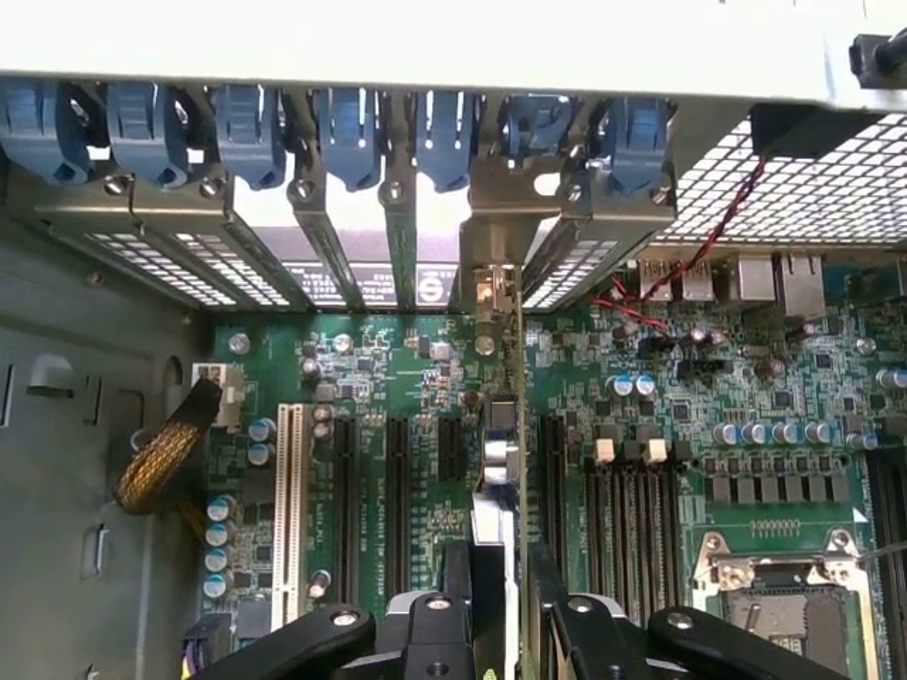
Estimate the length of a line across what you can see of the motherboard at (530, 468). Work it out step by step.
True span ~ 27.7 cm
Edges: (209, 450), (871, 488)
Span in pixels = sqrt((871 - 209)**2 + (488 - 450)**2) = 663 px
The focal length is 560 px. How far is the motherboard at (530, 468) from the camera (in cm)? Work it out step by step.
Depth = focal length * true span / span in pixels = 560 * 27.7 / 663 = 23.4 cm
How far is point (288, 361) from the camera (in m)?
0.228
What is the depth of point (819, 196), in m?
0.166
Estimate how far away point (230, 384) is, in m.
0.210
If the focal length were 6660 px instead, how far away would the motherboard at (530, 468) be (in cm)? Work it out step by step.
Depth = focal length * true span / span in pixels = 6660 * 27.7 / 663 = 278.3 cm
